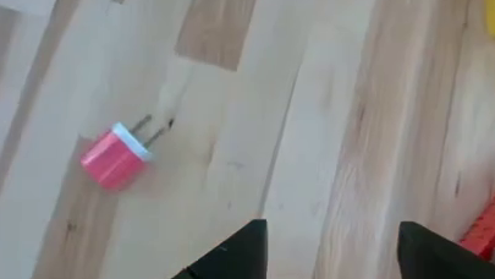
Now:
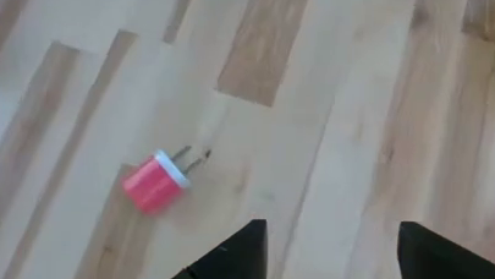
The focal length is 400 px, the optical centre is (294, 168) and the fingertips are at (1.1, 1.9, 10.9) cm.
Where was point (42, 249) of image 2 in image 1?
out of view
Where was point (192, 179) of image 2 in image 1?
[155, 151]
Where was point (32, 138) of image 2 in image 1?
out of view
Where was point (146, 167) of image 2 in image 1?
[104, 140]
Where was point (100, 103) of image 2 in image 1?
[48, 72]
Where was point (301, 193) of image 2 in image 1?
[270, 161]
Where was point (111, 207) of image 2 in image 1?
[71, 183]
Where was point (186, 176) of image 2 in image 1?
[148, 148]
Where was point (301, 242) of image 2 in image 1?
[272, 211]
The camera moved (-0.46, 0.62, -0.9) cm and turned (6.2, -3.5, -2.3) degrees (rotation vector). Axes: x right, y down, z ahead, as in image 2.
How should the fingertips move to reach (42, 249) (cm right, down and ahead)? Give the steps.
In image 1: out of view, so can't triangulate
Depth ≈ 26.9 cm
Right of the camera ≈ -17.2 cm
Down from the camera ≈ 5.4 cm
Offset = (right, down, depth) - fingertips = (-17.2, 5.4, 26.9) - (1.1, 1.9, 10.9) = (-18.3, 3.5, 16.0) cm
Would the fingertips close on that exact spot? no
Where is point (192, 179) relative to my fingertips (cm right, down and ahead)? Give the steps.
In image 1: (155, 151)
Lens distortion: small
Corrected for the turn = (155, 151) rotated by (-6.2, 3.5, 2.3) degrees = (182, 189)
Shift in x = 182 - 192 = -10 px
Pixels from centre = 182 - 294 = -112 px
Depth = (focal length × move right - pixels from centre × move ahead) / shift = (400 × (-0.46) - (-112) × (-0.9)) / (-10) = (-184 - 100.8) / (-10) = -284.8 / (-10) = 28.5 cm
Right of the camera = (x - centre x) × depth / focal length = (192 - 294) × 28.5 / 400 = -7.3 cm
Down from the camera = (y - centre y) × depth / focal length = (179 - 168) × 28.5 / 400 = 0.8 cm
Offset = (right, down, depth) - fingertips = (-7.3, 0.8, 28.5) - (1.1, 1.9, 10.9) = (-8.4, -1.1, 17.6) cm
Would the fingertips close on that exact spot? no
